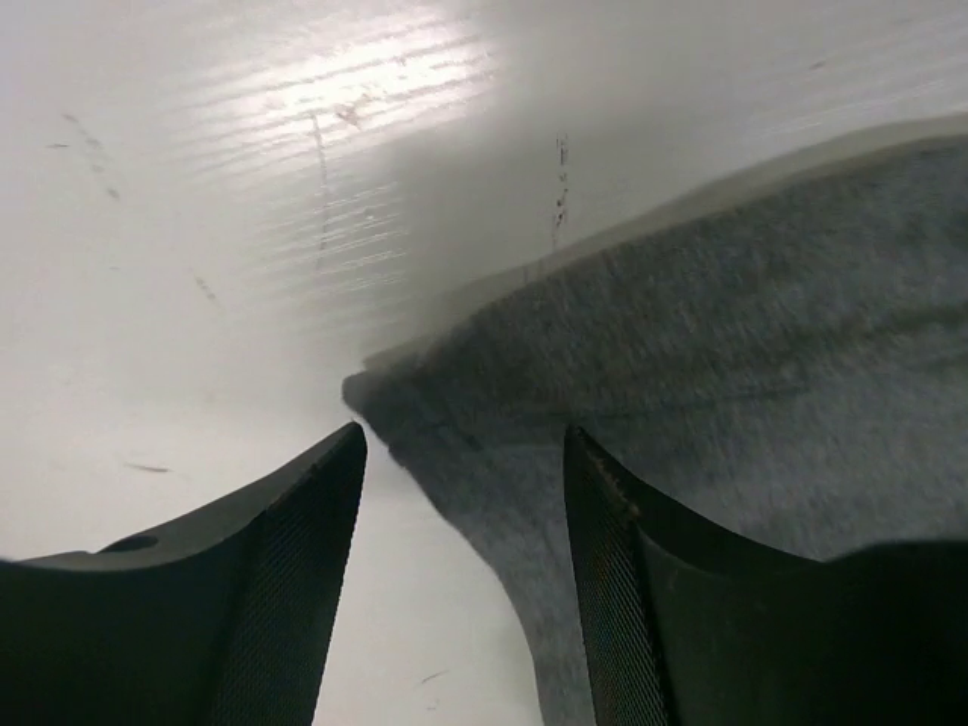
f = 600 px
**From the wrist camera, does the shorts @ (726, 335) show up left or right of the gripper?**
right

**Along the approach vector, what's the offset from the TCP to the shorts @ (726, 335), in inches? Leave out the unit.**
0.6

